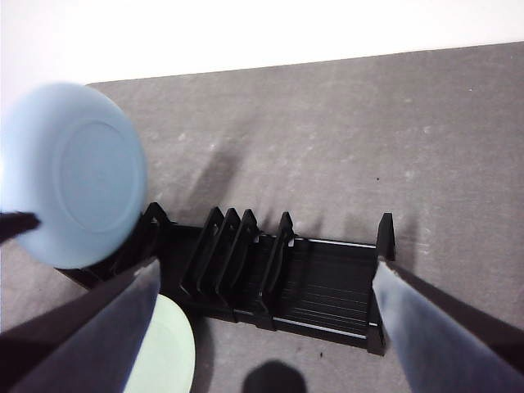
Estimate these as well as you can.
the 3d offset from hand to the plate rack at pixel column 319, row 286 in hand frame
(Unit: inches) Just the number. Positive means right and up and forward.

2.4, -7.1, 9.6

